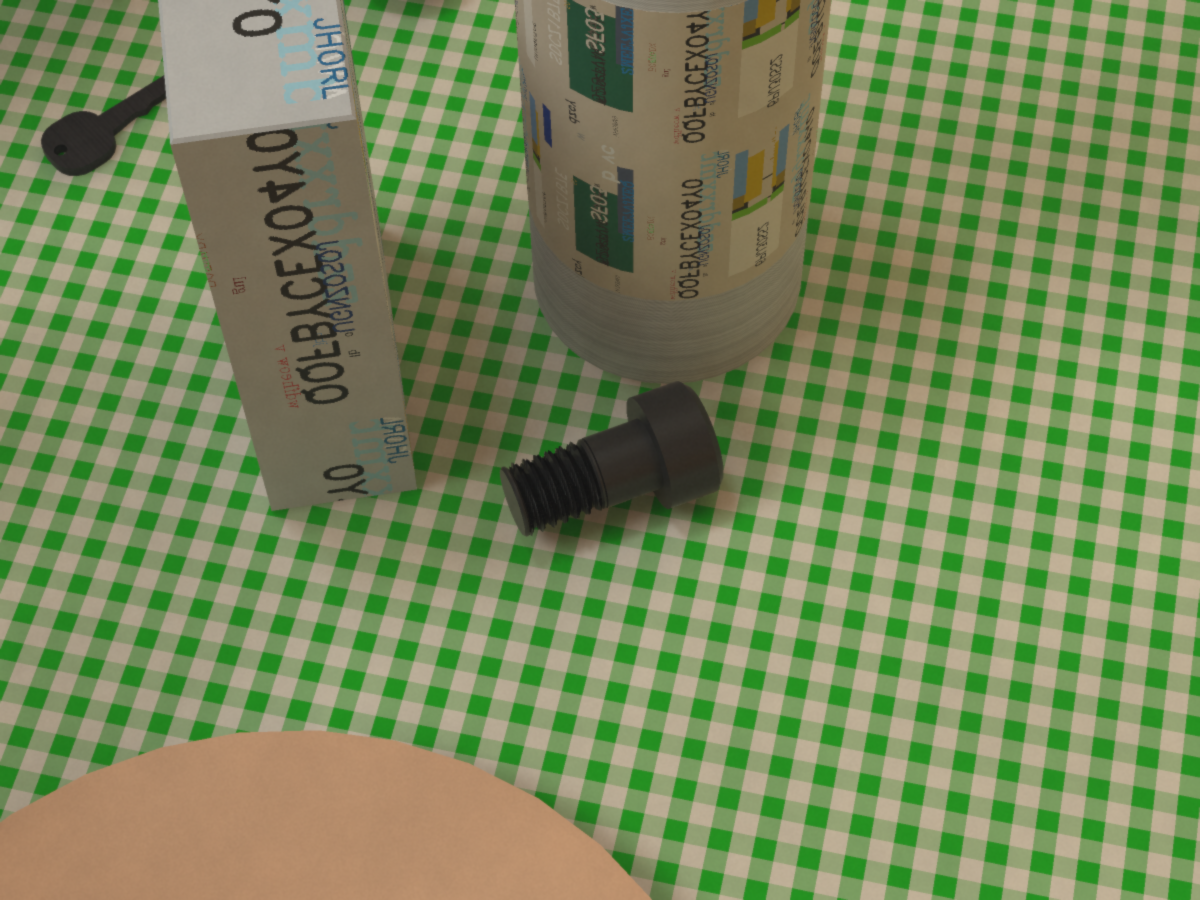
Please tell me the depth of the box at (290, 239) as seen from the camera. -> About 511 millimetres.
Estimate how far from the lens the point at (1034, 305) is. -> About 641 millimetres.
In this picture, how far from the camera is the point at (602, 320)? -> About 611 millimetres.
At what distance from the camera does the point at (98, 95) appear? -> About 685 millimetres.
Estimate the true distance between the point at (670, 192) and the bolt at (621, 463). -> About 75 millimetres.
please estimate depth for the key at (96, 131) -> About 673 millimetres.
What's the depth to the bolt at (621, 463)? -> About 588 millimetres.
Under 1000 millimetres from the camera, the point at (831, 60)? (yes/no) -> Yes.
